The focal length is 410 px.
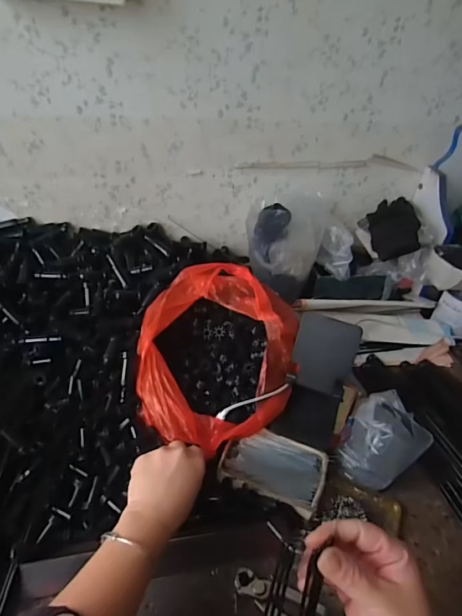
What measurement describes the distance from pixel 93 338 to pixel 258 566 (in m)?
0.380

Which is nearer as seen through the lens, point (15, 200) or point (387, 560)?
point (387, 560)

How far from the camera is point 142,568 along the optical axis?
36.1cm

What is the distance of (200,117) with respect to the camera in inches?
26.90

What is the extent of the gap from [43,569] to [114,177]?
22.76 inches

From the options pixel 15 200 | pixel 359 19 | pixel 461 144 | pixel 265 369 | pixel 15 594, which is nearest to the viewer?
pixel 15 594

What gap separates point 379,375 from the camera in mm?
690

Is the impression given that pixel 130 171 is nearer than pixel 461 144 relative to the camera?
Yes

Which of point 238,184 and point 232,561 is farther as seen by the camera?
point 238,184

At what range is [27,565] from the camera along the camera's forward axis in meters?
0.430

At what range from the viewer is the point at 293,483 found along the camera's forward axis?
1.745 ft

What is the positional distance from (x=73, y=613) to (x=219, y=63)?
2.279ft

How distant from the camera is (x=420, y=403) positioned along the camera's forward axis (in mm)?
629

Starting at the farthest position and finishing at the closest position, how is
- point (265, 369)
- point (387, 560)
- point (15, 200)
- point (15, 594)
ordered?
point (15, 200)
point (265, 369)
point (15, 594)
point (387, 560)

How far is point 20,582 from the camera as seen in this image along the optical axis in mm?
418

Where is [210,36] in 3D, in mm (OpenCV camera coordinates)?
(-31, -401, 613)

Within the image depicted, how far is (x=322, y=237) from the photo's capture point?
742 millimetres

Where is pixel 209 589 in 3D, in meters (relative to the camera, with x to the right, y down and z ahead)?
(-0.023, 0.299, 0.440)

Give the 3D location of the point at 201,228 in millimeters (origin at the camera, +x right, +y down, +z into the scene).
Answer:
(-57, -155, 809)

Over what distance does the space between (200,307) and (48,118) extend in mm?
376

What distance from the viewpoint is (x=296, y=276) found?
30.10 inches

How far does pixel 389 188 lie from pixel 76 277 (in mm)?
622

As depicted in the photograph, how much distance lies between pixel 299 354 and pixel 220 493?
0.670 ft
